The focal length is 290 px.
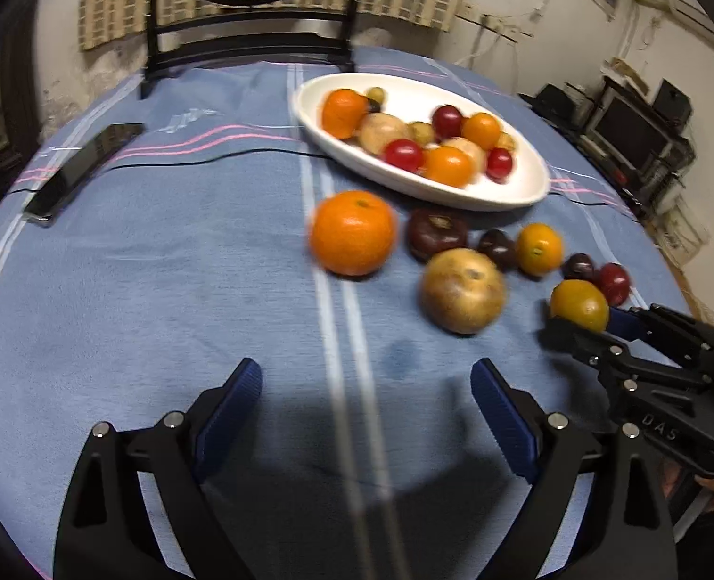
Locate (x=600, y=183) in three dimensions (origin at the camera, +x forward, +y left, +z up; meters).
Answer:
(0.327, -0.401, 0.173)

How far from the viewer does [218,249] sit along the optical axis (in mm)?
149

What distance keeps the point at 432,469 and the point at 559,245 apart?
15.9cm

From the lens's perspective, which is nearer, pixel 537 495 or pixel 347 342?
pixel 537 495

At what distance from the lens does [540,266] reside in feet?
0.53

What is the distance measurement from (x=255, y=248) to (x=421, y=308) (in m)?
0.10

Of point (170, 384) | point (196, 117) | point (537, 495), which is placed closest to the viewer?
point (537, 495)

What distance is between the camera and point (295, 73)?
0.35m

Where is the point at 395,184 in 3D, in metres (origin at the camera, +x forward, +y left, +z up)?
(0.176, -0.024, 0.067)

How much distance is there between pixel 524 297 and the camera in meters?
0.17

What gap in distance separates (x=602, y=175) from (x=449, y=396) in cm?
117.6

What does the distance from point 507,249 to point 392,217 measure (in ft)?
0.26

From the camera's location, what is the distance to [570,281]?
0.14 m

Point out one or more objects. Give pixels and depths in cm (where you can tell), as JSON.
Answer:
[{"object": "black phone", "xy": [85, 171]}, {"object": "blue striped tablecloth", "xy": [176, 289], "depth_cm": 13.2}]

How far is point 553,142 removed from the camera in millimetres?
361

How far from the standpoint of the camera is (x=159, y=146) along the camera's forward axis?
195 millimetres

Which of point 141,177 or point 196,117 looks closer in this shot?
point 141,177

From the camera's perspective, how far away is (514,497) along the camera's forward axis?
0.320 ft
